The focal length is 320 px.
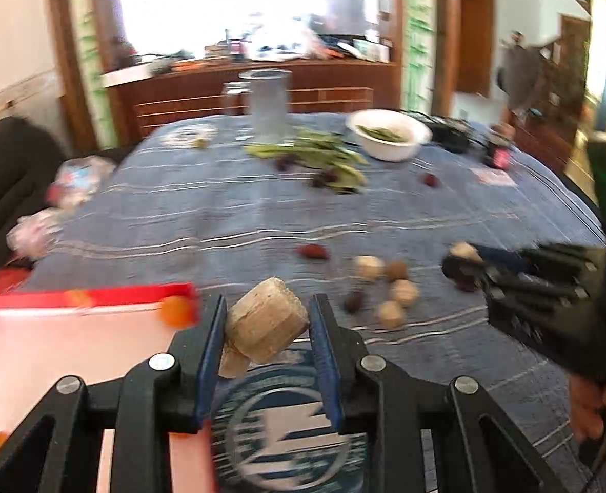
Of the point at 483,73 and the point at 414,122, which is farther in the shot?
the point at 483,73

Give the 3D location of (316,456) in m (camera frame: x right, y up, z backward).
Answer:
(0.014, -0.147, -0.186)

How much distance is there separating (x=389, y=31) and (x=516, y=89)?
2.373 metres

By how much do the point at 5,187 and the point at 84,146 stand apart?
62.4 centimetres

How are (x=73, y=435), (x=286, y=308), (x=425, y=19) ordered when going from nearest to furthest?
1. (x=73, y=435)
2. (x=286, y=308)
3. (x=425, y=19)

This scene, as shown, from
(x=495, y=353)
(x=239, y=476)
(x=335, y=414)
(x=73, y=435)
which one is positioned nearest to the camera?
(x=73, y=435)

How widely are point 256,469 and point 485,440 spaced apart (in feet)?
0.580

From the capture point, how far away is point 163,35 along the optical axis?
1.078 meters

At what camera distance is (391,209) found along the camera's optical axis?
0.415 meters

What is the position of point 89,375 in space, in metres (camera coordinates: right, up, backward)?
(-0.176, -0.115, -0.207)

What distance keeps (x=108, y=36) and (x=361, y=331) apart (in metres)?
1.442

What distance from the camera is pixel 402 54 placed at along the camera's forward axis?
1050 millimetres

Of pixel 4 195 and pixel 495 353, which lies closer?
pixel 495 353

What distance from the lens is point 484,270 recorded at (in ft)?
0.577

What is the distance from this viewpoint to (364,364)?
0.079 m

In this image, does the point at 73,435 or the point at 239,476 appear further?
the point at 239,476

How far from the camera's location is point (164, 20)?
1030 millimetres

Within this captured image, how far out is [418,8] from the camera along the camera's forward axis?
3.336 ft

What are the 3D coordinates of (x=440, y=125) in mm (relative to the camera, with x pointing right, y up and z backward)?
(303, 252, -597)

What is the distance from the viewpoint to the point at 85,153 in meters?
1.204

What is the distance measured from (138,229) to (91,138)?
4.284ft

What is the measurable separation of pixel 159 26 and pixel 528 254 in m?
1.525

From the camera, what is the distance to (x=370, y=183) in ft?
1.516
